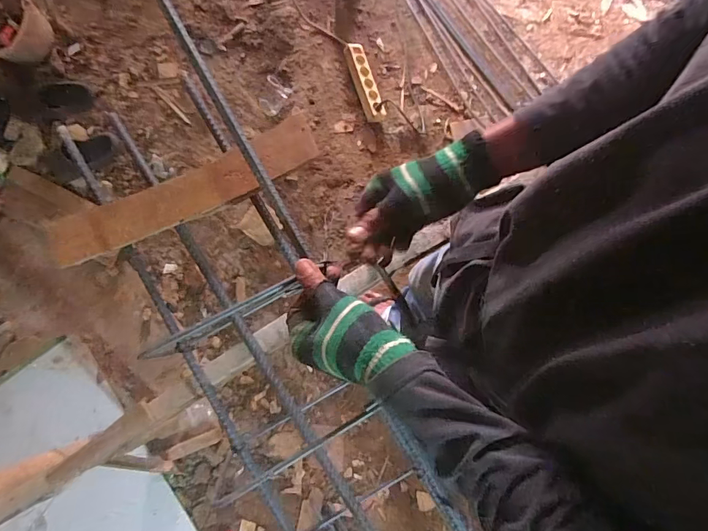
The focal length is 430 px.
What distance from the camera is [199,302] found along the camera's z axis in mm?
1317

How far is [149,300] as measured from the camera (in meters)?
1.34

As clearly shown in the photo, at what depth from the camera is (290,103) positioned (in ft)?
4.61

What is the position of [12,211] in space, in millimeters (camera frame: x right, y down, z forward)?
(-1158, -184, 1366)

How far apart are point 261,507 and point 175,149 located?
3.857 ft

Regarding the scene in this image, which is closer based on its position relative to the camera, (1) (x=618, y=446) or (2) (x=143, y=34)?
(1) (x=618, y=446)

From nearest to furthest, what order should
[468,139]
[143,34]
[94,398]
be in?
[468,139] → [94,398] → [143,34]

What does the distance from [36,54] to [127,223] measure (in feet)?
4.46

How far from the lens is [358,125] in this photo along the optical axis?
139.9 centimetres

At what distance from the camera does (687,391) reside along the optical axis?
32.2 centimetres

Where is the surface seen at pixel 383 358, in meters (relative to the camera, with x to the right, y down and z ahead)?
(0.024, 0.077, 0.361)

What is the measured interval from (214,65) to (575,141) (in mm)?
1315

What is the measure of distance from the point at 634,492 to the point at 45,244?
1640 mm

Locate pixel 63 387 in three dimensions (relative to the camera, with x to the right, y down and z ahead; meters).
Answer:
(-0.906, 0.380, 1.269)

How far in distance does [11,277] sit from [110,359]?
1.461 feet

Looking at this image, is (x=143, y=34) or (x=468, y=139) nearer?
(x=468, y=139)

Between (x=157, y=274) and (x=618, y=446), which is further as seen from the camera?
(x=157, y=274)

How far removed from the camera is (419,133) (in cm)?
140.0

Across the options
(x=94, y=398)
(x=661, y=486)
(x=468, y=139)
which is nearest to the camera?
(x=661, y=486)

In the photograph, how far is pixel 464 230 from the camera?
0.56 m

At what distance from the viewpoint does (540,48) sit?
145.3cm

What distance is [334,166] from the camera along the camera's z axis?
1385mm

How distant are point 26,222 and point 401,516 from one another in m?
1.54
